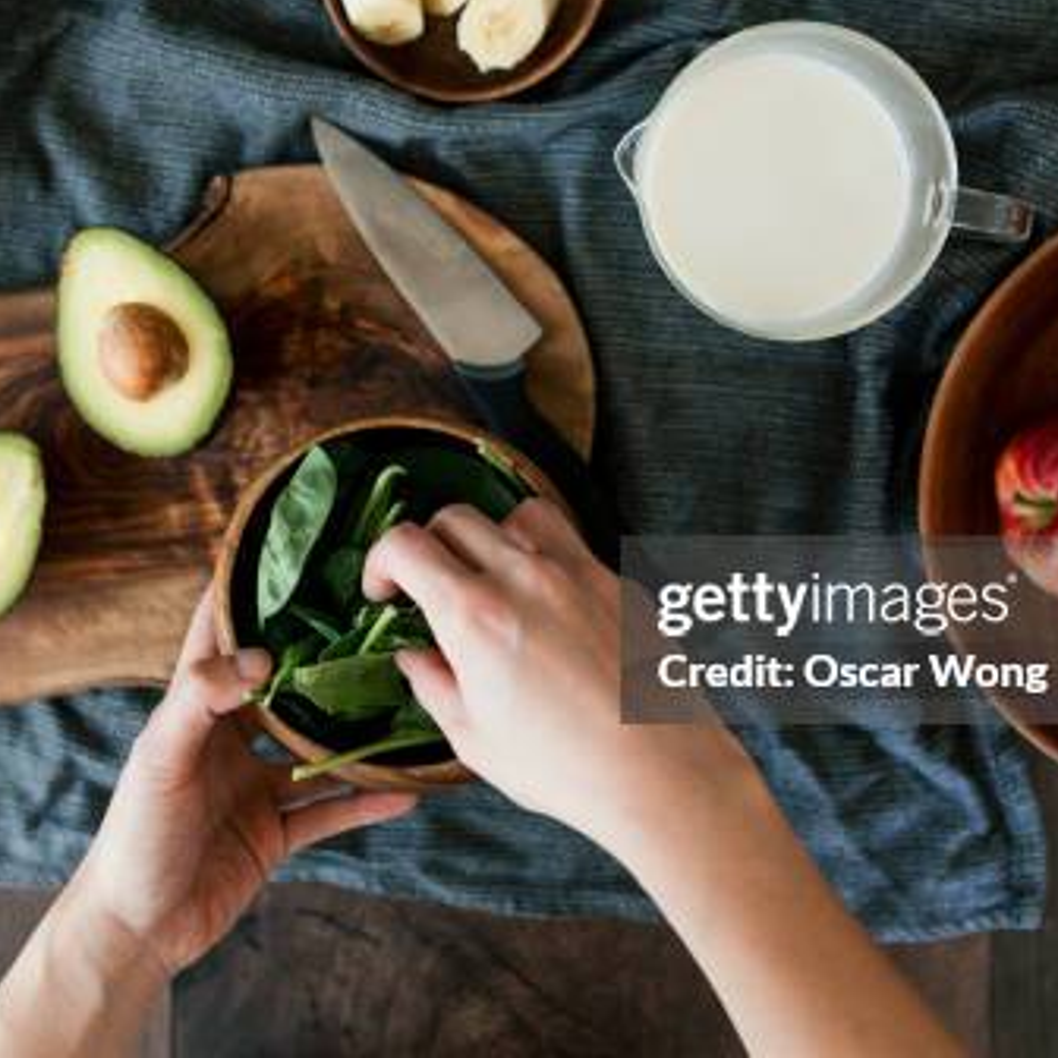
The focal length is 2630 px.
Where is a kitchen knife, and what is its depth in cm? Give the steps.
Pixel: (464, 319)
Endpoints: (316, 118), (618, 558)
Apparent span = sqrt((618 - 316)^2 + (558 - 118)^2) = 534 px
Physical span ≈ 20.0 cm
Distance from the camera = focal length * physical span / apparent span = 2630 * 20.0 / 534 = 98.5 cm
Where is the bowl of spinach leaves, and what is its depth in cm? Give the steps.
Pixel: (329, 599)
Endpoints: (313, 776), (392, 417)
Apparent span = sqrt((392 - 313)^2 + (776 - 417)^2) = 368 px
Physical span ≈ 13.0 cm
Distance from the camera = focal length * physical span / apparent span = 2630 * 13.0 / 368 = 92.9 cm
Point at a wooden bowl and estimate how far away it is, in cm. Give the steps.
Pixel: (244, 577)
Endpoints: (313, 760), (363, 420)
Apparent span = sqrt((363 - 313)^2 + (760 - 420)^2) = 344 px
Physical span ≈ 12.1 cm
Distance from the camera = focal length * physical span / apparent span = 2630 * 12.1 / 344 = 92.5 cm
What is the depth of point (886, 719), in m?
1.007
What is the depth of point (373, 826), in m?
1.021
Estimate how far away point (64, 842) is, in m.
1.026
